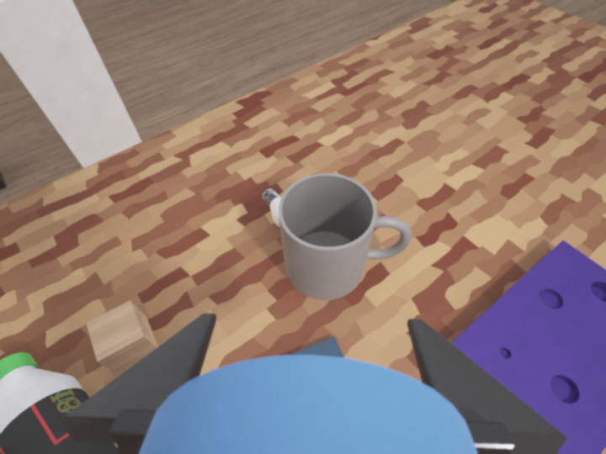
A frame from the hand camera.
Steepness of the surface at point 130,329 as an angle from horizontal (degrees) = 0
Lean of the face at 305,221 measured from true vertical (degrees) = 0
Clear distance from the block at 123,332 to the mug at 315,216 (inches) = 5.3
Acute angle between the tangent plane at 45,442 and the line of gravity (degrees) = 81
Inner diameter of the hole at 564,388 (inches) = 0.8
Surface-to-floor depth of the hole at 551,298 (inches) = 0.2
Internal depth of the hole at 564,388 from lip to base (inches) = 0.3
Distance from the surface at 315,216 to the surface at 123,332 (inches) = 8.0
